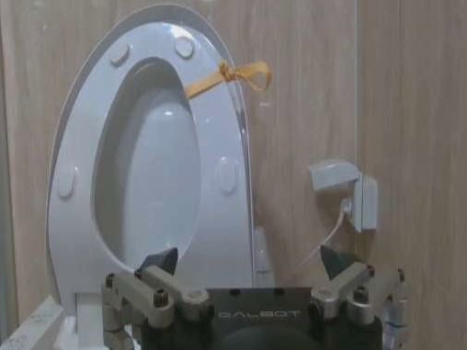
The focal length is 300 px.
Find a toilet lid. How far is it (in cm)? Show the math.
Position in the image: (149, 167)
Endpoints: (51, 161), (248, 151)
Span in the image = sqrt((248 - 51)^2 + (161 - 151)^2) = 197 px
Actual span ≈ 37.4 cm
Depth = focal length * actual span / span in the image = 300 * 37.4 / 197 = 57.0 cm
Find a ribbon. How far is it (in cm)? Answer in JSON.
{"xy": [245, 73], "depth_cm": 54.3}
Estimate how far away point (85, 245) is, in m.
0.526
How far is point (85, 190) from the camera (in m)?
0.535
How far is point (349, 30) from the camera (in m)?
0.833
